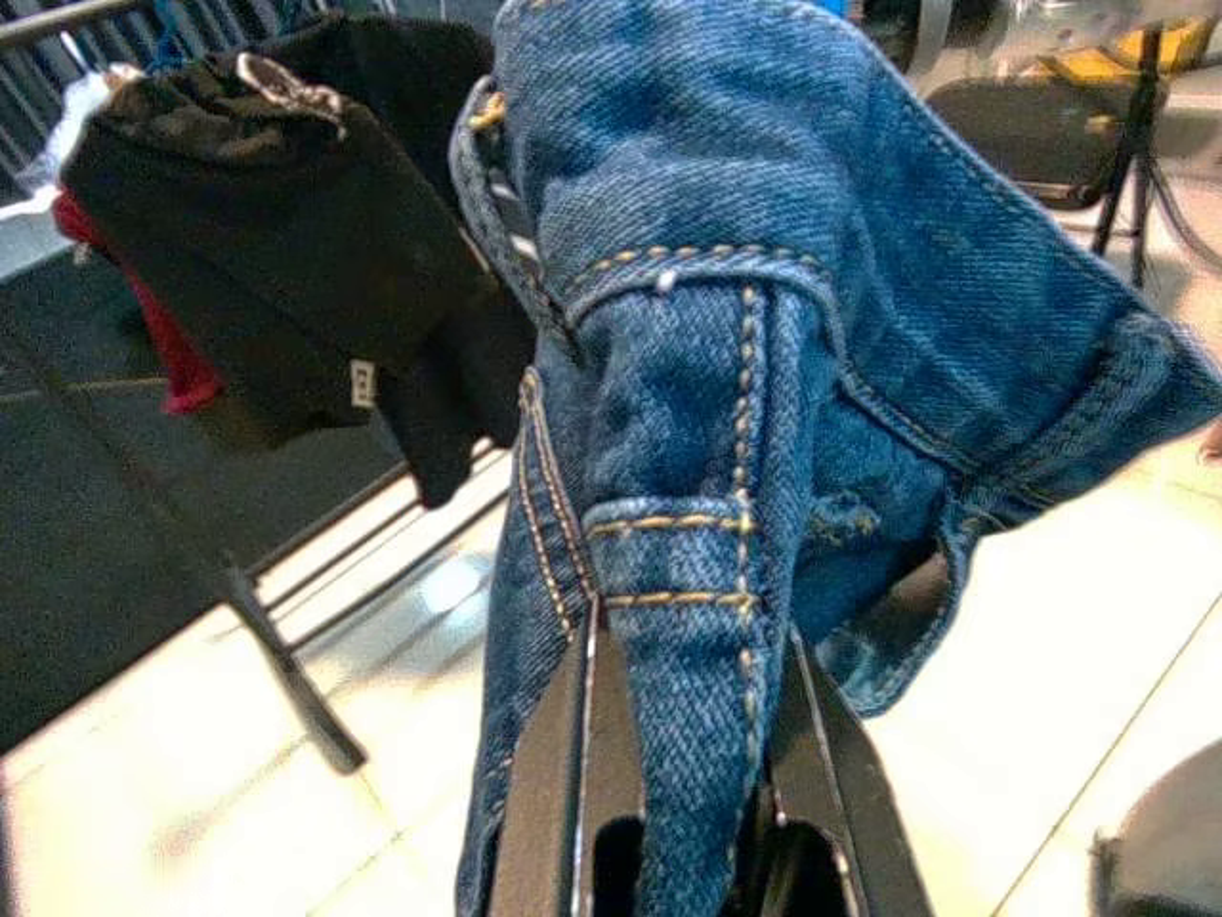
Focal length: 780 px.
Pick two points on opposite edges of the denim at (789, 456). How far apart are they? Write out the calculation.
Real span ≈ 10.4 cm
Edges: (516, 459), (1135, 454)
Apparent span = √((1135 - 516)² + (459 - 454)²) = 619 px
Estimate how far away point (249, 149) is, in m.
0.730
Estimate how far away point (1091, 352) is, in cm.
11.9
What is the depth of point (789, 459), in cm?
8.0
